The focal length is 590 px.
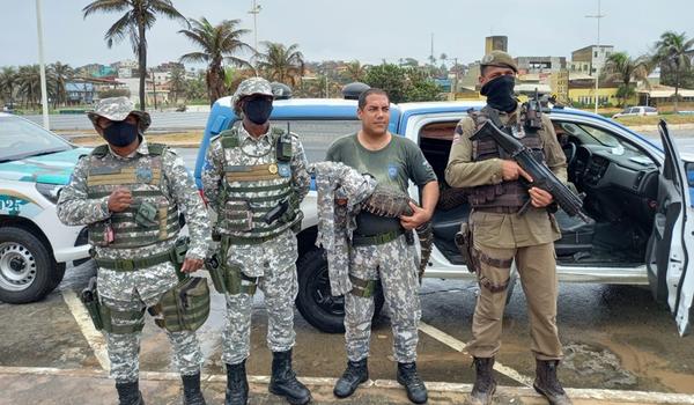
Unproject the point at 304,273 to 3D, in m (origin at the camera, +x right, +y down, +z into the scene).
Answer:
(-0.30, 0.51, 4.18)

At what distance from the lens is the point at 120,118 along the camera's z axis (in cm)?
274

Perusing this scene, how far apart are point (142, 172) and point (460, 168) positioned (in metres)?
1.58

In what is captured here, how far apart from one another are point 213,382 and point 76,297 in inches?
96.6

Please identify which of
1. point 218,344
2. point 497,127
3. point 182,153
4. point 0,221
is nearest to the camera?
point 497,127

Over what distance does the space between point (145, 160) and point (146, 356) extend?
1707 mm

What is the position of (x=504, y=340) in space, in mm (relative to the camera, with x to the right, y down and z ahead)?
(1109, 970, 4129)

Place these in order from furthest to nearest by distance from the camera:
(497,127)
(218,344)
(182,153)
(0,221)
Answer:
(182,153) > (0,221) > (218,344) > (497,127)

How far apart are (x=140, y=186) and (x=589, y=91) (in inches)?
2583

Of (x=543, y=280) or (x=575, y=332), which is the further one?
(x=575, y=332)

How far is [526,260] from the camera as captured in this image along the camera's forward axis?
10.1 ft

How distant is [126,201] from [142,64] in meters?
27.0

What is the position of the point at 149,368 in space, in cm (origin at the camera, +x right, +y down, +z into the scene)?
(-127, 107, 379)

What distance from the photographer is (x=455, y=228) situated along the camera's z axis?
4461 mm

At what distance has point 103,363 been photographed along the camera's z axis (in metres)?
3.87

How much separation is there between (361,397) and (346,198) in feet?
3.56

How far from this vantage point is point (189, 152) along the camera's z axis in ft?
61.7

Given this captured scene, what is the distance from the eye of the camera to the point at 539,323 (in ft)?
10.2

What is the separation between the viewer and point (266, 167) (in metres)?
3.09

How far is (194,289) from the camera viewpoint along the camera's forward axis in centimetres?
291

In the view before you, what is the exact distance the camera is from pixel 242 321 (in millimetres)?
3146

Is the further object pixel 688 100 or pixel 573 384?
pixel 688 100

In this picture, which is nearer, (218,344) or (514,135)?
(514,135)
